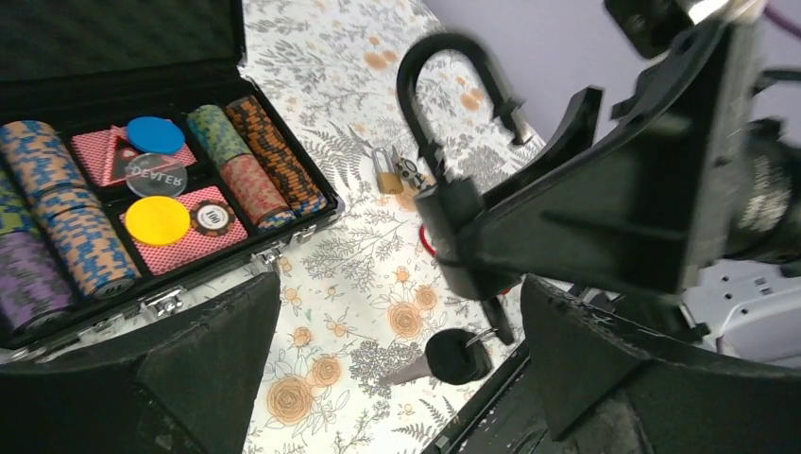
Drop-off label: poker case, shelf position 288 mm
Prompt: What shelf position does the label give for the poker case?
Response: 288 mm

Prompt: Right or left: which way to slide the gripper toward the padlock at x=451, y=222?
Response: right

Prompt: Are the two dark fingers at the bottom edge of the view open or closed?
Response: They are open, with a wide gap between them.

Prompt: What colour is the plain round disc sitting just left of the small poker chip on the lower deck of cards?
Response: The disc is yellow.

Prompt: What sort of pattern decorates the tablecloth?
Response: Flowers and leafy sprigs

